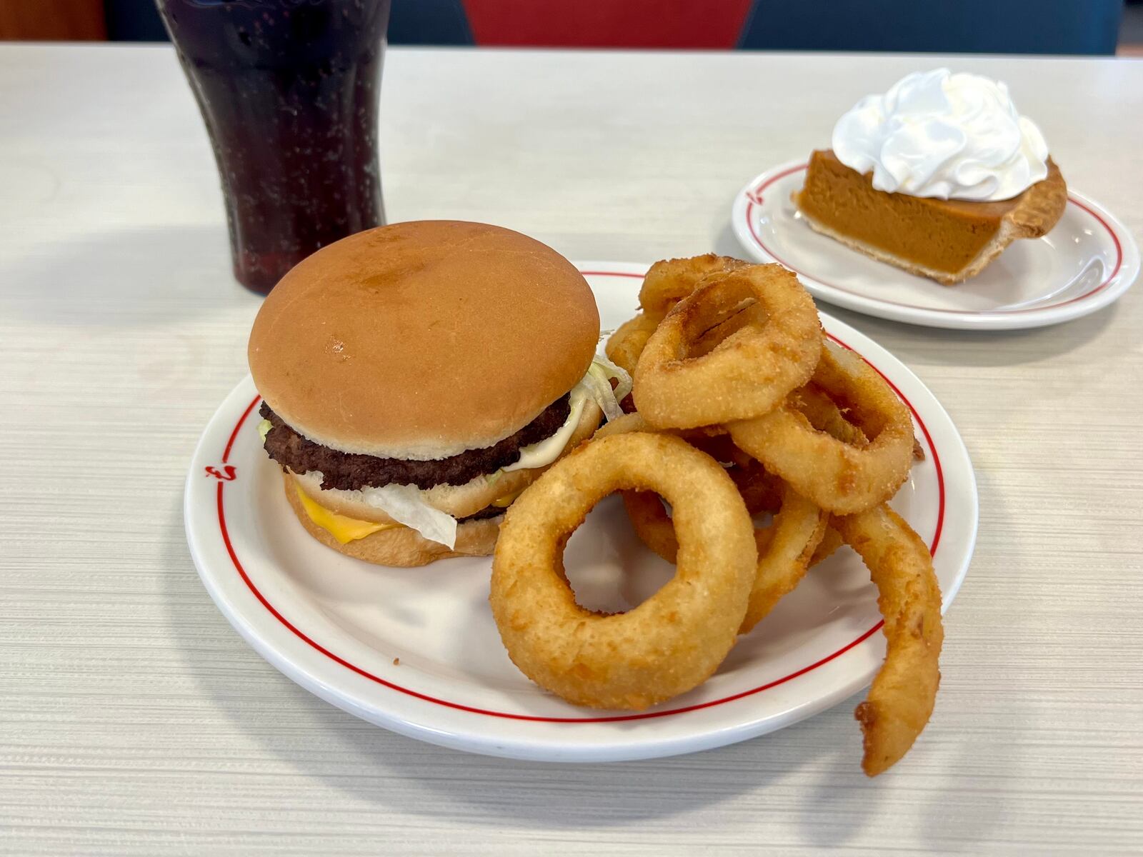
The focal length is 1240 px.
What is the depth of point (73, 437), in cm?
44.9
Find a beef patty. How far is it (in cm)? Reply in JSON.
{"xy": [405, 468], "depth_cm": 37.6}
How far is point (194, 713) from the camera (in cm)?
34.3
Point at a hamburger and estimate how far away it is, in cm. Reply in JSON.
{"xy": [426, 386], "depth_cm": 36.5}
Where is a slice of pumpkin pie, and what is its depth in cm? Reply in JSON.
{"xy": [934, 176], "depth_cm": 53.4}
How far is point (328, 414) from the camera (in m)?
0.369
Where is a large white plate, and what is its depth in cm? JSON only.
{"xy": [454, 628], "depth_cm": 36.7}
